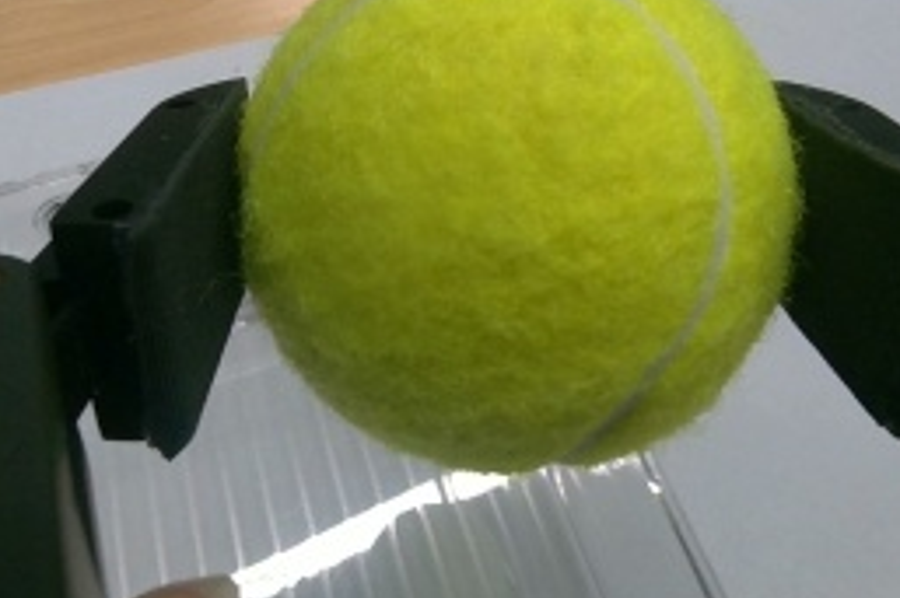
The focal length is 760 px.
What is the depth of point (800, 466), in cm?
23.1
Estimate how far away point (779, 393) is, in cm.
24.4
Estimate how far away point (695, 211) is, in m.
0.081
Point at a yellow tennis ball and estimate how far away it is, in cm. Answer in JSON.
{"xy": [520, 190], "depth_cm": 7.8}
